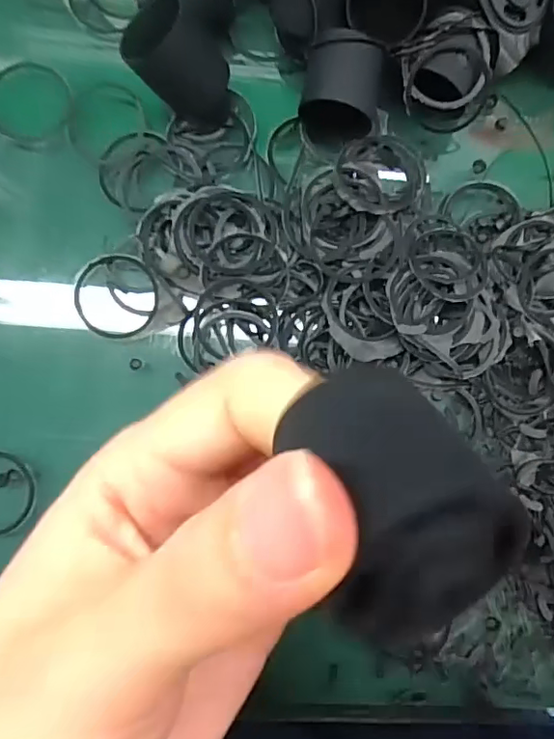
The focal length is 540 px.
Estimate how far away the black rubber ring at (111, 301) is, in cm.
22.0
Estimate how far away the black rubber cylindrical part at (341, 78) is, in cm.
22.0
